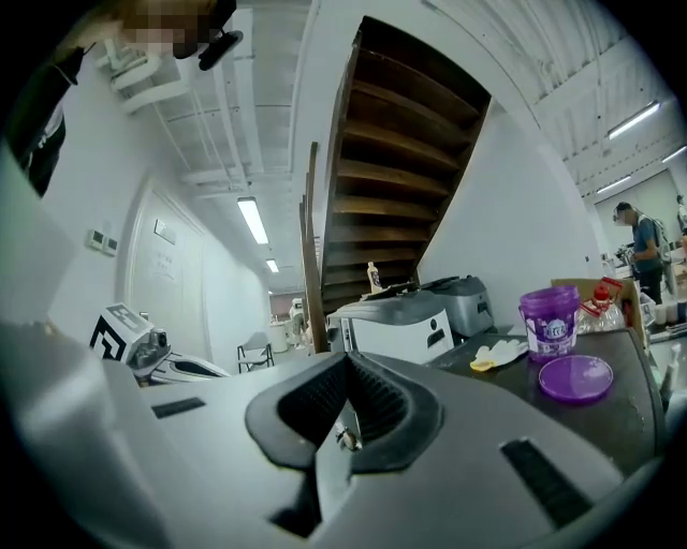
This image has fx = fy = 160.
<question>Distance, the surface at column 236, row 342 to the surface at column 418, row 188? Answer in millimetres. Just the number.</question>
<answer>3076</answer>
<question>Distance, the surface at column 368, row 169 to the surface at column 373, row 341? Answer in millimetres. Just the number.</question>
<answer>1131</answer>
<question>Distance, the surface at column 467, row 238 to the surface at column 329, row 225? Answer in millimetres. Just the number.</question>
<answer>1266</answer>
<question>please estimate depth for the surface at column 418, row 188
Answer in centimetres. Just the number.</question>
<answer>124.1</answer>
